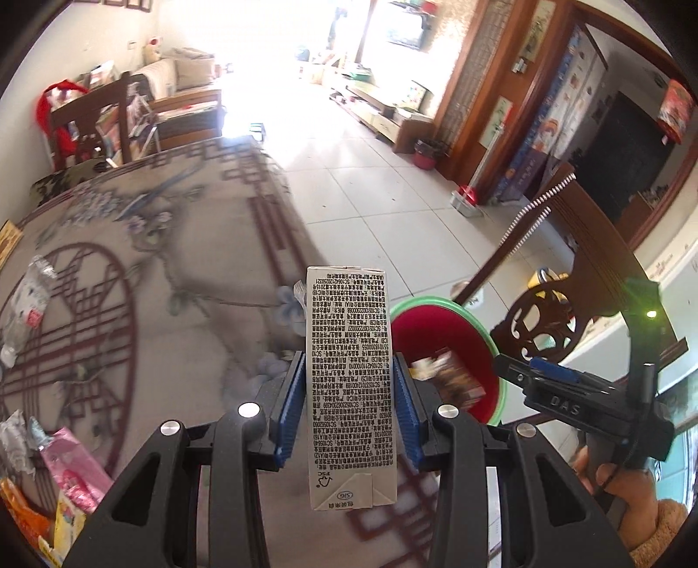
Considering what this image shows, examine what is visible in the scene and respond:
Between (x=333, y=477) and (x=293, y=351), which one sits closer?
(x=333, y=477)

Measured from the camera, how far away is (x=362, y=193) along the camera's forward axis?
1.722 metres

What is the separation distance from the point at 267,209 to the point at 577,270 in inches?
21.11

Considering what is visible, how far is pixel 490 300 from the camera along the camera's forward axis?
1.395 m

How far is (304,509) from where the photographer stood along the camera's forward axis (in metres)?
0.175

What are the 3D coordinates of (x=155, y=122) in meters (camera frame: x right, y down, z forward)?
(-1.289, -1.148, 1.154)

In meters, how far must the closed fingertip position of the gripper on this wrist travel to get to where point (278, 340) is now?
0.151

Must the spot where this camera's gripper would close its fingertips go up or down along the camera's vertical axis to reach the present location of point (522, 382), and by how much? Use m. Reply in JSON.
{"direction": "down", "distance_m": 0.028}

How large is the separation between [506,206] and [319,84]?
3.528 m

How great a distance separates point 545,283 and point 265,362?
495 mm

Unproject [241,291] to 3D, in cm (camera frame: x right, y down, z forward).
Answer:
(-12.1, -0.4, 28.5)

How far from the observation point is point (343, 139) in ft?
7.309

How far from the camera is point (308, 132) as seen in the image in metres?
2.198

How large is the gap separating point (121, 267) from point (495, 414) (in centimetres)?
57.2

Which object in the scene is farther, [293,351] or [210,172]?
[210,172]

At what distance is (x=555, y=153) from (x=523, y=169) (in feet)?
1.972

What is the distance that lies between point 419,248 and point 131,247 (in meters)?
1.433

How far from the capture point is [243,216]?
1.154 ft

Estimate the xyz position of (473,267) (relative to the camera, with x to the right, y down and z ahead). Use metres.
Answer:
(0.764, -0.165, 1.526)

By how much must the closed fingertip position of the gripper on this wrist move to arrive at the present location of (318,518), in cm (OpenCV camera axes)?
(-2.6, 15.9, 4.1)

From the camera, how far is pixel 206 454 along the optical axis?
0.198ft

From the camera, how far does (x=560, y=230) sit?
7.325ft

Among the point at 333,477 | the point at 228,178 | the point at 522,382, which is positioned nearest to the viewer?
the point at 333,477

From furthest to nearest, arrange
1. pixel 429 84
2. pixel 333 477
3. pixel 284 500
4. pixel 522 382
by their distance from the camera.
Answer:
pixel 429 84, pixel 284 500, pixel 522 382, pixel 333 477

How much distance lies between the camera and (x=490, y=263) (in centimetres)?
51.1

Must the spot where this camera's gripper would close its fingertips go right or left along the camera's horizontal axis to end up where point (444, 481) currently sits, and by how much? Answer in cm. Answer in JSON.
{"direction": "right", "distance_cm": 2.5}
